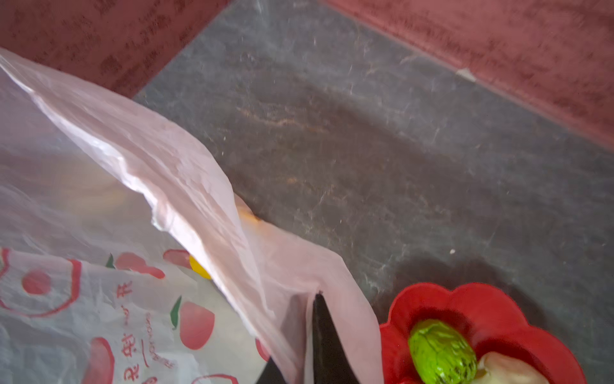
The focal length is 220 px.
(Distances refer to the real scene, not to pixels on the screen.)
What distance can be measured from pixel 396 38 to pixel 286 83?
24.8 cm

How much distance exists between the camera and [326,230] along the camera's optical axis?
35.6cm

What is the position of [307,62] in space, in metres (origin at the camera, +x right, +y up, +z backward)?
(0.011, 0.250, -0.458)

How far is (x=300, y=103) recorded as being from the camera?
430mm

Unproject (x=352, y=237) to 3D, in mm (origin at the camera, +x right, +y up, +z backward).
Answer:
(82, -73, -349)

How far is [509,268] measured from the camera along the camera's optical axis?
0.316 meters

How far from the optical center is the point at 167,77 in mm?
479

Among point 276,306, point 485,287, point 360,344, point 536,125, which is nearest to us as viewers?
point 276,306

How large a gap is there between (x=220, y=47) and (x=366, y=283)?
54.5 centimetres

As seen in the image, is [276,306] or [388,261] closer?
[276,306]

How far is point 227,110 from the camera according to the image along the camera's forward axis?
44.1cm

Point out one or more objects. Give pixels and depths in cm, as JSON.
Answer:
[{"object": "green fruit", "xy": [442, 355], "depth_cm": 24.0}]

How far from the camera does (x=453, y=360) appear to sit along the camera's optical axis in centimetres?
23.6

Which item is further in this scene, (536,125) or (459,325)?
(536,125)

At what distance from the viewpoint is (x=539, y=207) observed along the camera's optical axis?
0.336 metres

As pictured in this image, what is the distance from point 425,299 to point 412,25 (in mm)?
475

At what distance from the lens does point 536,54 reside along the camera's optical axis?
34.3 centimetres

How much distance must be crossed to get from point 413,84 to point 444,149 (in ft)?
0.449
